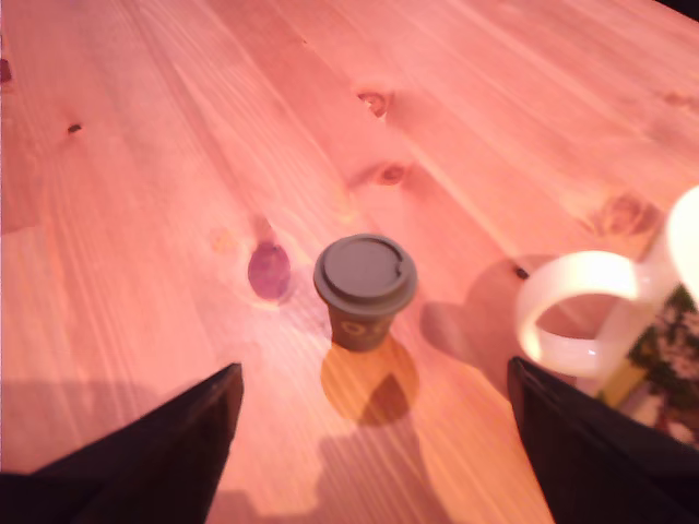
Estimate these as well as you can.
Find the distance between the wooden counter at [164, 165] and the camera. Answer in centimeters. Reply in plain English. Relative to the camera, the wooden counter at [164, 165] sits at a depth of 26.0cm.
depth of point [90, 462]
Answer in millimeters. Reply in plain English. From where the picture was taken, point [90, 462] is about 81mm away.
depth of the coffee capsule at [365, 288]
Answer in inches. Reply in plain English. The distance between the lens and the coffee capsule at [365, 288] is 6.4in.
